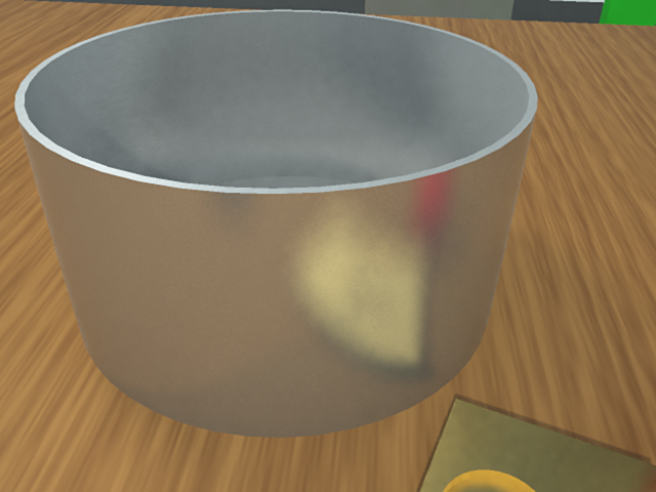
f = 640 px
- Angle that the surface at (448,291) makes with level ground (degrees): 89°
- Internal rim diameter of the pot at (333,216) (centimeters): 20.3 centimetres
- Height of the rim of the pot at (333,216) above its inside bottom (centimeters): 10.2 centimetres
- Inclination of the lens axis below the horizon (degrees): 34°
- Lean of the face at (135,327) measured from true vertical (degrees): 1°
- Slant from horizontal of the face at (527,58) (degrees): 0°
